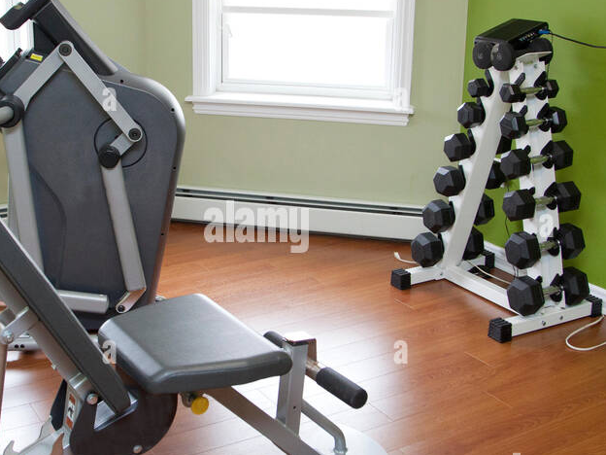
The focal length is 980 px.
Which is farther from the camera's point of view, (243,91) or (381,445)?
(243,91)

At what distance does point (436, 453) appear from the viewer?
102 inches

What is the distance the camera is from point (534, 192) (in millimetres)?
3384

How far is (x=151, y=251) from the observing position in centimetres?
298

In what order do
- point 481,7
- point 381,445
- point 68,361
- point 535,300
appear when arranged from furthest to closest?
point 481,7
point 535,300
point 381,445
point 68,361

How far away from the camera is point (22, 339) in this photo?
309 cm

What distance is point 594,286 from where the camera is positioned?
11.8 feet

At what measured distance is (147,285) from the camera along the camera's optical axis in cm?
300

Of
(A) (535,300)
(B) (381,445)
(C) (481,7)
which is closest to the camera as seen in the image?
(B) (381,445)

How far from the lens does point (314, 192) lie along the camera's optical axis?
14.3ft

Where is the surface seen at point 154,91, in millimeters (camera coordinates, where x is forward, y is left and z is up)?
(2886, 437, 398)

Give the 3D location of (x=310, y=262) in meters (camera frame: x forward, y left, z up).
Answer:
(4.03, -0.03, -0.14)

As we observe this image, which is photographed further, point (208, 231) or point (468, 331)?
point (208, 231)

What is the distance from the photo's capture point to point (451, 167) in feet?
11.9

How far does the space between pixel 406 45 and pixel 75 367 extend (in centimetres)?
251

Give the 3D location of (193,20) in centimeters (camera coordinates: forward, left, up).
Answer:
(429, 48, 90)

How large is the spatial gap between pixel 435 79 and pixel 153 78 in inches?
49.8

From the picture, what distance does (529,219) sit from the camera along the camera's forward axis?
339cm

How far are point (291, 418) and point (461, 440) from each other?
1.69ft

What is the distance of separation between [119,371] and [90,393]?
0.15 meters

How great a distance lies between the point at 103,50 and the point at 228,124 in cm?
64

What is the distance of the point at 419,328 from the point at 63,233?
126 cm
